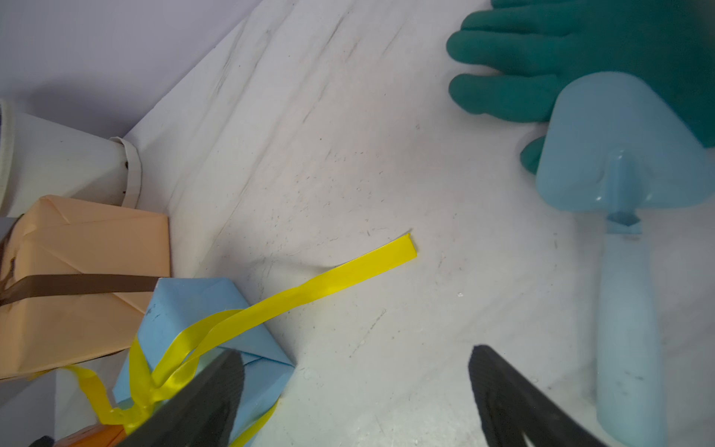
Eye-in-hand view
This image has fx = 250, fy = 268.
1. Would the teal glove seen at (547, 42) have to move rightward in the picture to reach its centre?
no
2. A curtain is raised over the photo from its bottom edge. Which of the yellow ribbon seen at (155, 385) or the teal glove seen at (547, 42) gets covered first?
the yellow ribbon
3. Swiping the yellow ribbon seen at (155, 385) away from the gripper: right or left, from the camera's view?
left
4. If someone blew on the yellow ribbon seen at (155, 385) from the side facing away from the middle of the photo, which way would it drift in the image, right or left?
right
